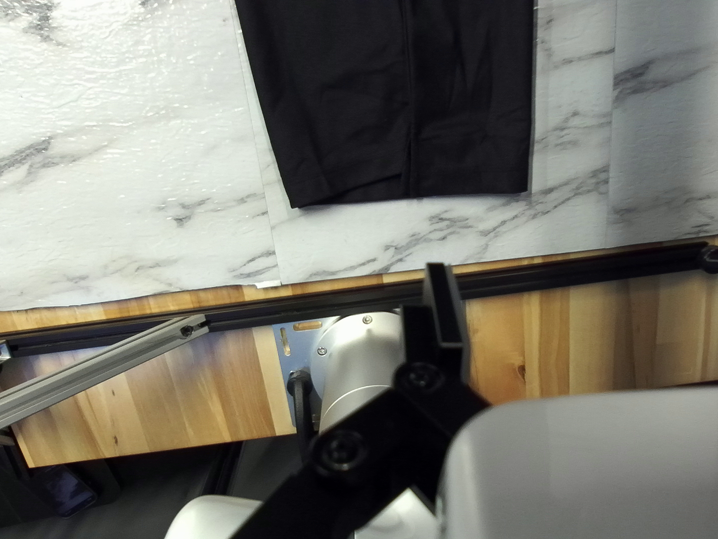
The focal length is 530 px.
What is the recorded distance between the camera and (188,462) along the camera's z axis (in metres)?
1.037

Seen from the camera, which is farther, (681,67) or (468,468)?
(681,67)

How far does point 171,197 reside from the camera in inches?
18.51

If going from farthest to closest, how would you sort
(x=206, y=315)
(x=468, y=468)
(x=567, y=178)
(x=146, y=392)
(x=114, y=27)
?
(x=146, y=392), (x=206, y=315), (x=567, y=178), (x=114, y=27), (x=468, y=468)

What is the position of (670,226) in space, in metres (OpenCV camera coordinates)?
(0.290, -0.040, 0.480)

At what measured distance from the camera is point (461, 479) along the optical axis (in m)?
0.070

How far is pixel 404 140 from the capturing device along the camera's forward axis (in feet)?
1.457

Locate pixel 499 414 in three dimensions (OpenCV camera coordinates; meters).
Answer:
(0.021, 0.022, 0.077)

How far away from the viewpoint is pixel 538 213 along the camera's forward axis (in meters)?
0.476

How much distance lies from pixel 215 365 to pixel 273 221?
0.547 feet

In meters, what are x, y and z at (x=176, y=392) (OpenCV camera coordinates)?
(-0.188, 0.126, 0.546)

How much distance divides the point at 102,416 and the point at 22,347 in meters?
0.106

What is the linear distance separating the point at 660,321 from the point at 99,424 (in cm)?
58.8

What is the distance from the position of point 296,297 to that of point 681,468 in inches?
17.72

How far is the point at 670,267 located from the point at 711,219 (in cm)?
5.6

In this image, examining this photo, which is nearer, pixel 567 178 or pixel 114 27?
pixel 114 27

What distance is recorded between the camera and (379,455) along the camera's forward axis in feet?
0.312

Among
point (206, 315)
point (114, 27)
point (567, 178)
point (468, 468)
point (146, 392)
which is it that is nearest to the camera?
point (468, 468)

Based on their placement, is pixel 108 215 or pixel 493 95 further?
pixel 108 215

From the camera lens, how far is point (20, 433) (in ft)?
1.845

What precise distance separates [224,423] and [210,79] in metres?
0.343

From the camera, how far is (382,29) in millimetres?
420

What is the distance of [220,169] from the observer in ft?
1.514
